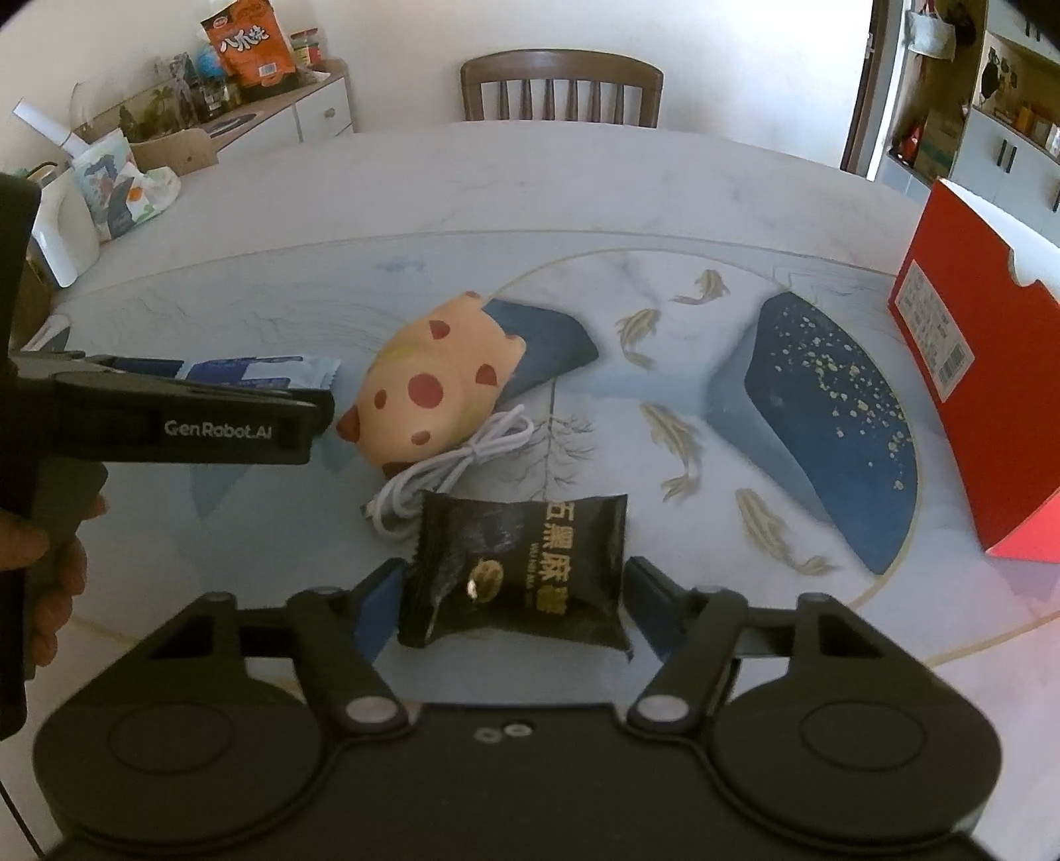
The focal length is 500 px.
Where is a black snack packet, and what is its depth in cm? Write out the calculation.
Position in the image: (538, 569)
Edge pixels: (411, 571), (621, 574)
Apparent size = √((621 - 411)² + (574 - 571)²) = 210 px
Real size ≈ 5.7 cm
Depth = focal length · real size / apparent size = 500 · 5.7 / 210 = 13.6 cm
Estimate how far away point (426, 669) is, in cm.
15.0
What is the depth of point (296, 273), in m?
0.30
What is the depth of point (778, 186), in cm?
39.7
